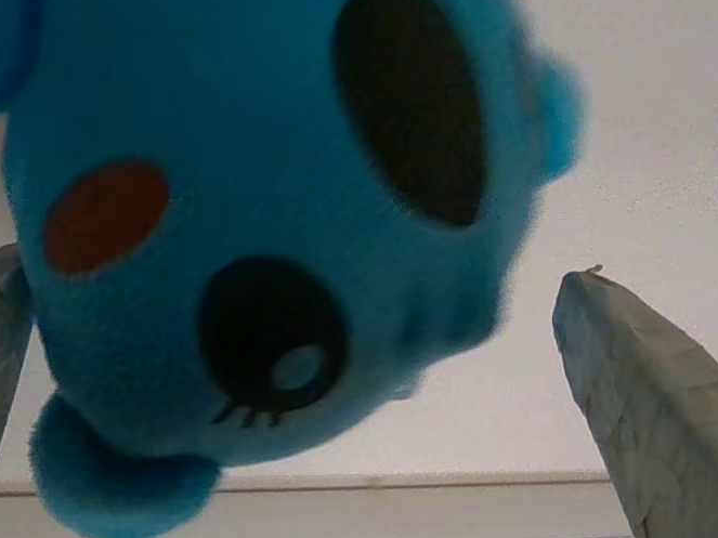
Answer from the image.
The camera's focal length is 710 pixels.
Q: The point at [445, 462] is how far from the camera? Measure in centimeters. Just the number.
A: 25.7
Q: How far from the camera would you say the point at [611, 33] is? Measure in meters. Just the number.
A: 0.270
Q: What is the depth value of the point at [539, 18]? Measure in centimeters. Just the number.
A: 25.7
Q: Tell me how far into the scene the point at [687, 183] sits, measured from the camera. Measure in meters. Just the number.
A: 0.290
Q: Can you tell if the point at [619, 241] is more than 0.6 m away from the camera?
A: no
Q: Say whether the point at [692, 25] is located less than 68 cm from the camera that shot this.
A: yes
